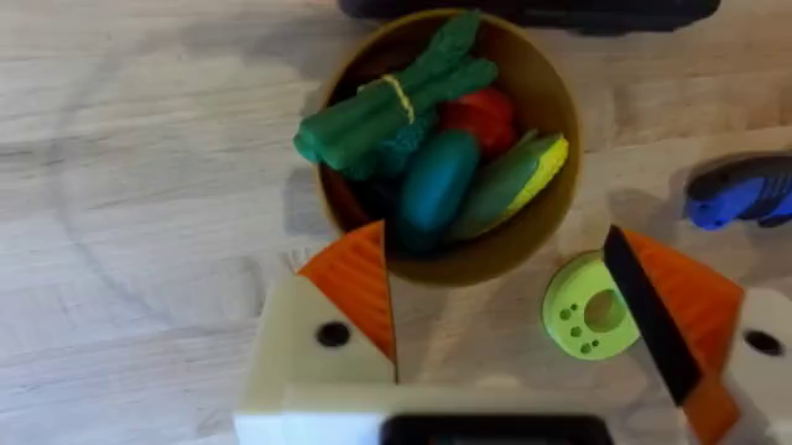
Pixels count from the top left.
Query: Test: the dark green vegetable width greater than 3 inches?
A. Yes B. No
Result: B.
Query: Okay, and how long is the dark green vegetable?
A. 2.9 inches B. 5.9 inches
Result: A.
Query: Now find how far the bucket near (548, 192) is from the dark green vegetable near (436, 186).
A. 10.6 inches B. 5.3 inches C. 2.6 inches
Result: C.
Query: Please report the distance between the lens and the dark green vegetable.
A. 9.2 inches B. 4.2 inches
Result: A.
